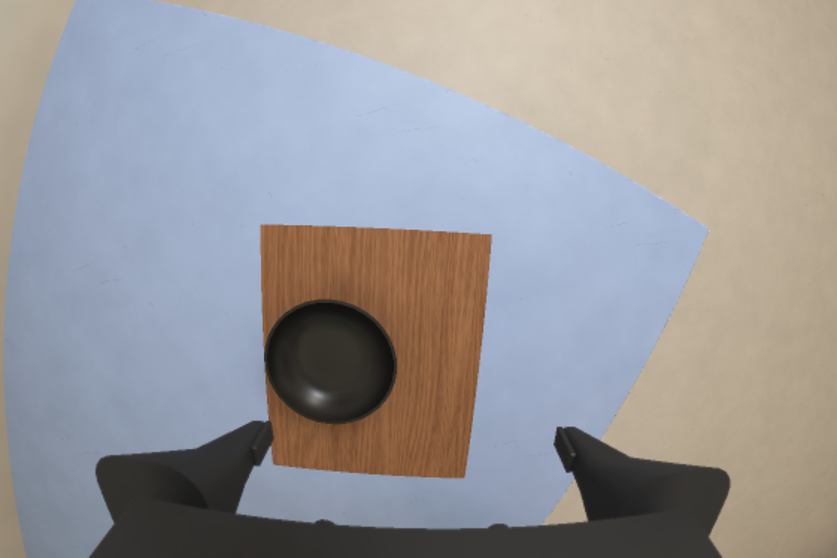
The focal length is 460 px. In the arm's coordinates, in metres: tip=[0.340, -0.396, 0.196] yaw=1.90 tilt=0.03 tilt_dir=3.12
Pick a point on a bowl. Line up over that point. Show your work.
Bowl: pixel (330, 361)
Spot straight below the gripper: (414, 264)
Gap right in the picture ≈ -0.080 m
Gap up in the picture ≈ -0.094 m
Picture right, in the arm's axes = (cos(yaw), sin(yaw)) = (cos(1.90), sin(1.90)) = (-0.323, 0.946)
Picture up, in the arm's axes = (-sin(yaw), cos(yaw)) = (-0.946, -0.323)
Move = gap right × picture right + gap up × picture up = -0.080 × (-0.323, 0.946) + (-0.094) × (-0.946, -0.323) = (0.115, -0.045) m
Goal = tip + move = (0.340, -0.396) + (0.115, -0.045) = (0.455, -0.441) m
Length of the move = √(0.115² + (-0.045)²) = 0.123 m
Lined up to begin with (within 0.02 m)? 0.123 ≥ 0.02, so no
